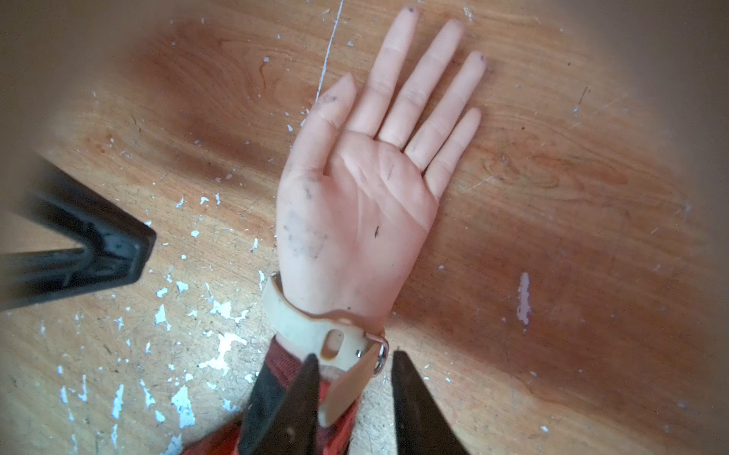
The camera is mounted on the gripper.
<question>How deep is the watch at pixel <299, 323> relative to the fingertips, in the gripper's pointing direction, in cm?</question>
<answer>Roughly 2.6 cm ahead of the tips.</answer>
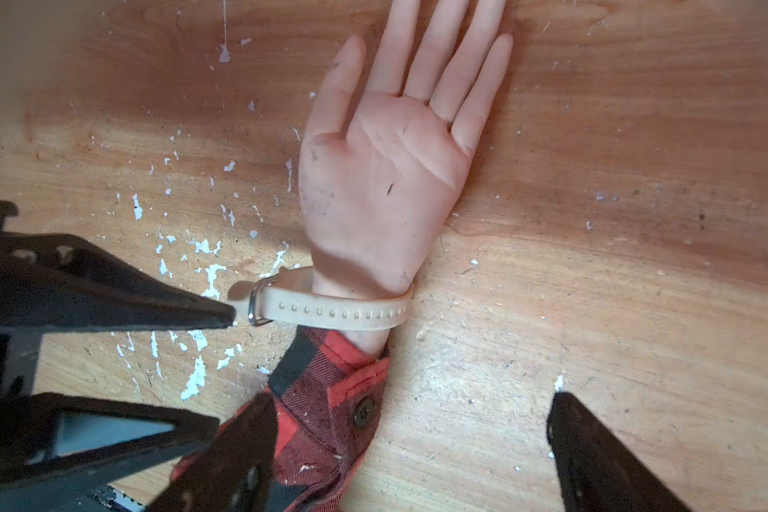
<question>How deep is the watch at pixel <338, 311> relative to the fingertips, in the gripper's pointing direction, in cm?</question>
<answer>Roughly 6.7 cm ahead of the tips.</answer>
